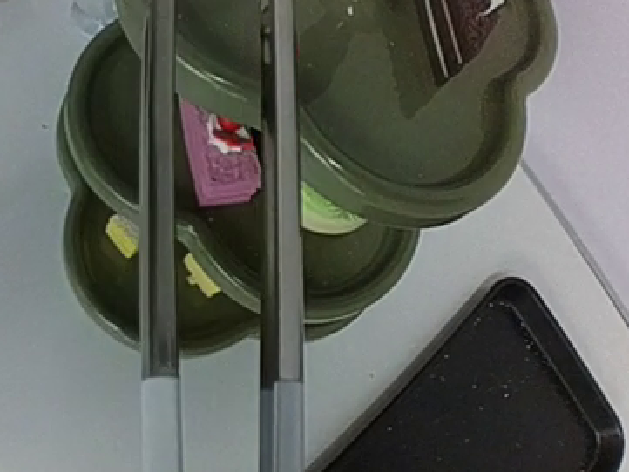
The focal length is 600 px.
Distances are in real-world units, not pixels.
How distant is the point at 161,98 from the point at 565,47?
0.523 m

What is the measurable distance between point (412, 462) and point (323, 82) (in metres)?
0.345

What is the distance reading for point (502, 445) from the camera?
50.1 centimetres

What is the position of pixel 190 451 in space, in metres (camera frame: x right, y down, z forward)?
(-0.083, 0.151, 0.392)

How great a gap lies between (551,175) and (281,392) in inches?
23.54

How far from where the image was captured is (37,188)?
1.307ft

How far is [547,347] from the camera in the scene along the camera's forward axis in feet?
1.786

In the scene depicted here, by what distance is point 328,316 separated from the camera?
309mm

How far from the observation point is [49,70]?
1.401 feet

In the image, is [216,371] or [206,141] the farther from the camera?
[216,371]

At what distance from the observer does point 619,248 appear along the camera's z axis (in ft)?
1.969

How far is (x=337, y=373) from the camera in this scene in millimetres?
456

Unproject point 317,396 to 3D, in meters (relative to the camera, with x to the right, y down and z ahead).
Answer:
(0.004, 0.121, 0.444)

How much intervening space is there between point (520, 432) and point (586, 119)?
11.88 inches

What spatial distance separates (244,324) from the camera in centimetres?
42.2

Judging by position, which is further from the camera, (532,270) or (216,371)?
(532,270)

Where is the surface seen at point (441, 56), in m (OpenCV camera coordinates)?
(0.054, -0.073, 0.237)

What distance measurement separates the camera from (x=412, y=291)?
506 millimetres

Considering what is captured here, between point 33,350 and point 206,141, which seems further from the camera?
point 33,350

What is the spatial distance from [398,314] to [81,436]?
268 mm

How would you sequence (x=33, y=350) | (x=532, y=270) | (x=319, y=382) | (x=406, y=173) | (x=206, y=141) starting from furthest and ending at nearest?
1. (x=532, y=270)
2. (x=319, y=382)
3. (x=33, y=350)
4. (x=206, y=141)
5. (x=406, y=173)

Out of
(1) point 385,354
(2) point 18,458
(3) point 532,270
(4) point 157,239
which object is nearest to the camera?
(4) point 157,239

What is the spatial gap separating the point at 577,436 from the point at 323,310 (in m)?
0.387
